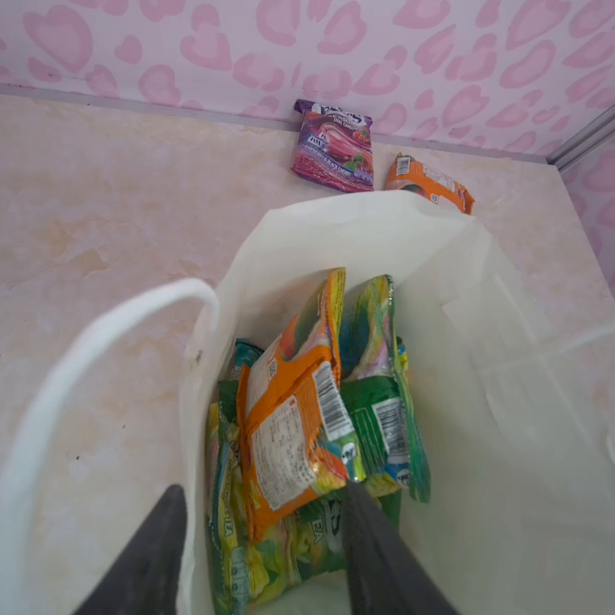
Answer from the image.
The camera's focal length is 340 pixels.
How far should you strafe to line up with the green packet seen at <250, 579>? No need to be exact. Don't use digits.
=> one centimetre left
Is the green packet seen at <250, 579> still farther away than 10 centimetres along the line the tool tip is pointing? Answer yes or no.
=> no
